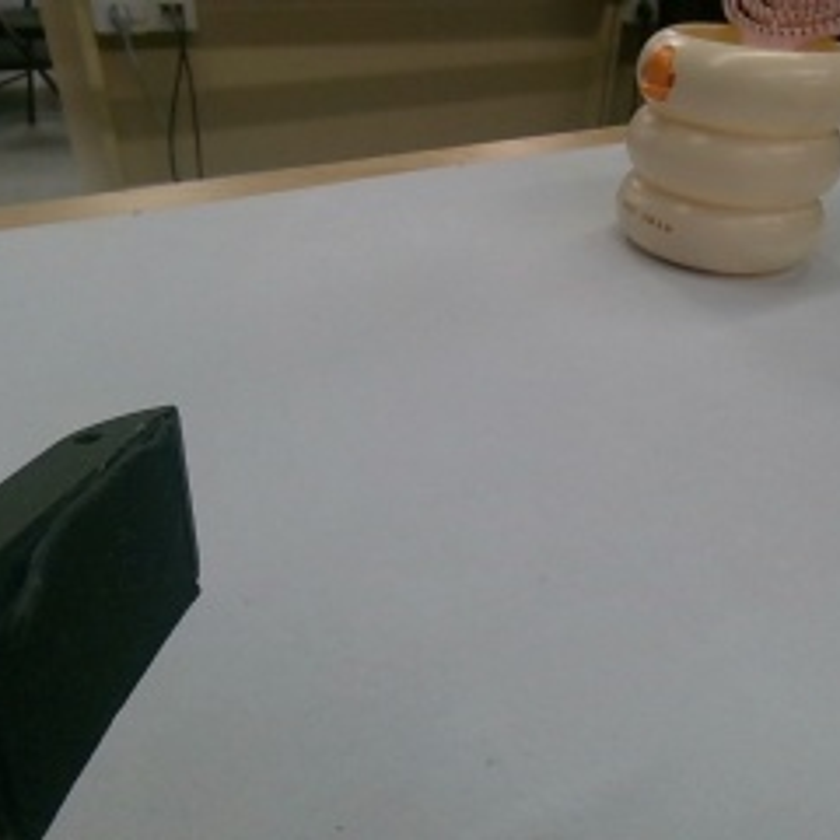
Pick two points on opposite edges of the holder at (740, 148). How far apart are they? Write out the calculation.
True size ≈ 9.4 cm
Edge pixels: (726, 270), (757, 48)
Size in pixels = √((757 − 726)² + (270 − 48)²) = 224 px
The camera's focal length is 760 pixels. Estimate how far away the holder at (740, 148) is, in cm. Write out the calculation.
Depth = focal length × true size / size in pixels = 760 × 9.4 / 224 = 31.9 cm
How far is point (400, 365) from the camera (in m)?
0.282
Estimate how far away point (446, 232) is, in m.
0.393
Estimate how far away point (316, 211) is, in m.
0.407
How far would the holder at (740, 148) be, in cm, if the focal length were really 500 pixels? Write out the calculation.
Depth = focal length × true size / size in pixels = 500 × 9.4 / 224 = 21.0 cm
